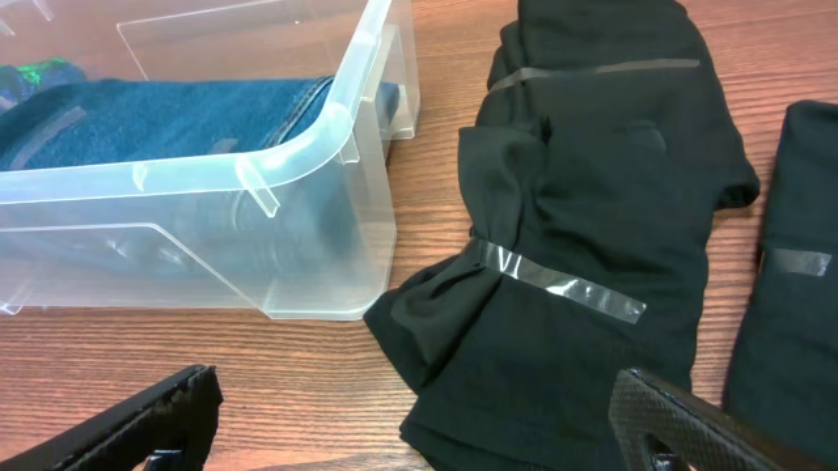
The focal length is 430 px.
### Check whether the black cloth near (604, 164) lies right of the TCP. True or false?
true

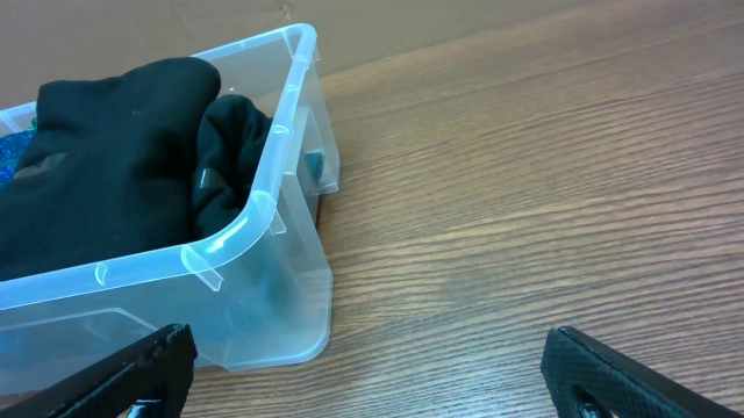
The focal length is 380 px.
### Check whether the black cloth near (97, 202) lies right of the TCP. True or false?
false

